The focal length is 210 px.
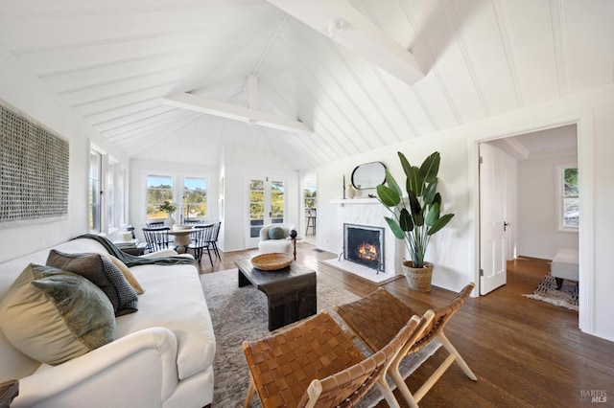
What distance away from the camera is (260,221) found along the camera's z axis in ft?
19.7

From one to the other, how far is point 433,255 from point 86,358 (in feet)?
12.2

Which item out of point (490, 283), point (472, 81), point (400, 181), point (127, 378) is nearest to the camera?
point (127, 378)

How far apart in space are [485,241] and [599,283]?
977 millimetres

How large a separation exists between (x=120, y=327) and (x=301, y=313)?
1.46 meters

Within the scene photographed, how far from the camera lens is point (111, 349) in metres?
0.96

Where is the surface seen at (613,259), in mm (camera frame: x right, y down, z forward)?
(2727, 491, 1881)

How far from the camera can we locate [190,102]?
3080 millimetres

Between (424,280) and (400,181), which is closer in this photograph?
(424,280)

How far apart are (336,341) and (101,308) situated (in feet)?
4.27

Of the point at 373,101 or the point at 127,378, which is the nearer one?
the point at 127,378

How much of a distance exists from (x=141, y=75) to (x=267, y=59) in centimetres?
182

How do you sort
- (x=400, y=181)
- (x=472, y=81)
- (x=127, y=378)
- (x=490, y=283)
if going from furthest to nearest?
(x=400, y=181) → (x=490, y=283) → (x=472, y=81) → (x=127, y=378)

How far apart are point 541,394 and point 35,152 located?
4.02 metres

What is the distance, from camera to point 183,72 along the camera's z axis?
252 centimetres

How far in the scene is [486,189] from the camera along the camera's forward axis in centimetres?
287

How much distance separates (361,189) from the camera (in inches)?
174

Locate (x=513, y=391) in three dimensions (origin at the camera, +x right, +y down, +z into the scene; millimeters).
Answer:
(1364, 1237, 1395)

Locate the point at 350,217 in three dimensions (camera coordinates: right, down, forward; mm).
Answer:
(905, 288, 4383)

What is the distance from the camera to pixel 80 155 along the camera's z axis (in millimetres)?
2484

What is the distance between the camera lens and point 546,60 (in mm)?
1936

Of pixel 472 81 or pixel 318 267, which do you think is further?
pixel 318 267

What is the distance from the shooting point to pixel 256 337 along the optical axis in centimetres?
191
